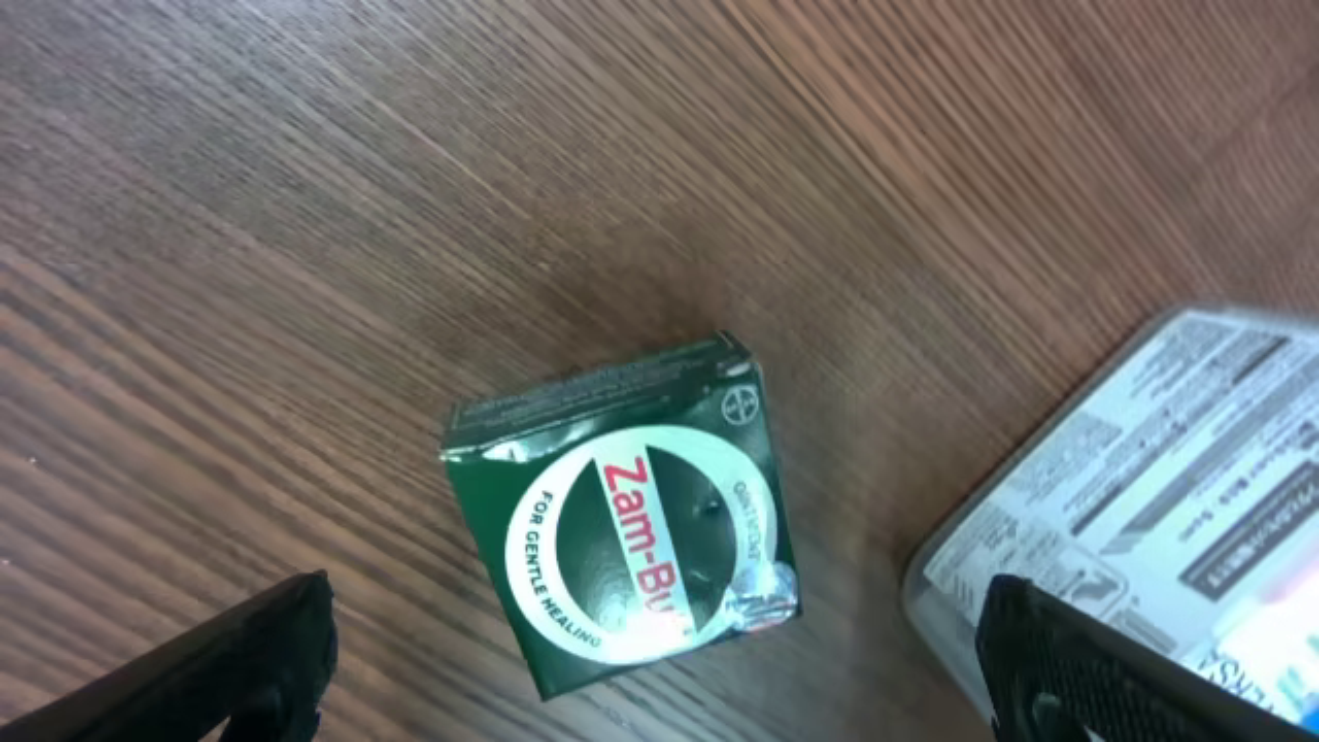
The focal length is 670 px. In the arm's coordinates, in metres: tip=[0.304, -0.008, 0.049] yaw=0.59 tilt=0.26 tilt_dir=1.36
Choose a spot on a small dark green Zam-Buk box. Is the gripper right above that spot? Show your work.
Small dark green Zam-Buk box: pixel (615, 475)
Spot straight below the gripper: (622, 498)
Offset right in the image: about -0.002 m
Offset up in the image: about 0.005 m
Image right, in the arm's axes = (cos(yaw), sin(yaw)) = (cos(0.59), sin(0.59)) = (0.831, 0.556)
Image up, in the arm's axes = (-sin(yaw), cos(yaw)) = (-0.556, 0.831)
Move = offset right * image right + offset up * image up = -0.002 * (0.831, 0.556) + 0.005 * (-0.556, 0.831) = (-0.004, 0.003) m
Target = tip + move = (0.304, -0.008) + (-0.004, 0.003) = (0.300, -0.005) m
Distance to move = sqrt((-0.004)^2 + 0.003^2) = 0.005 m
Lined up (within 0.02 m)? 0.005 < 0.02, so yes
